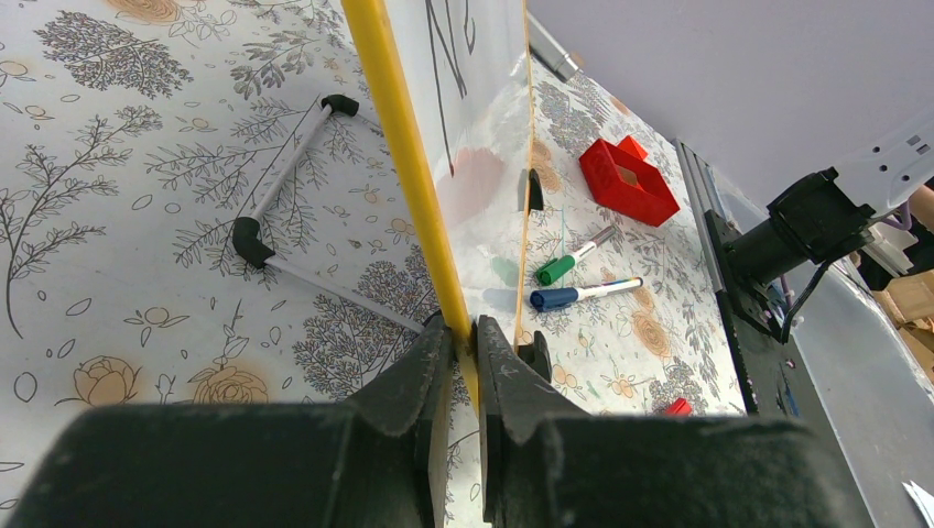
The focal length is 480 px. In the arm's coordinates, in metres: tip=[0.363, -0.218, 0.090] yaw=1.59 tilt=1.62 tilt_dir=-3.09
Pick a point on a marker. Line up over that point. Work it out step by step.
Marker: at (550, 299)
Spot straight below the gripper: (364, 426)
Error right in the image ≈ 0.108 m
Error up in the image ≈ 0.111 m
Image right, in the arm's axes = (cos(yaw), sin(yaw)) = (cos(1.59), sin(1.59)) = (-0.019, 1.000)
Image up, in the arm's axes = (-sin(yaw), cos(yaw)) = (-1.000, -0.019)
Move = error right * image right + error up * image up = 0.108 * (-0.019, 1.000) + 0.111 * (-1.000, -0.019) = (-0.113, 0.106) m
New position = tip + move = (0.363, -0.218) + (-0.113, 0.106) = (0.250, -0.112) m
Length of the move = sqrt((-0.113)^2 + 0.106^2) = 0.155 m
Lined up to begin with (within 0.02 m)? 0.155 >= 0.02, so no
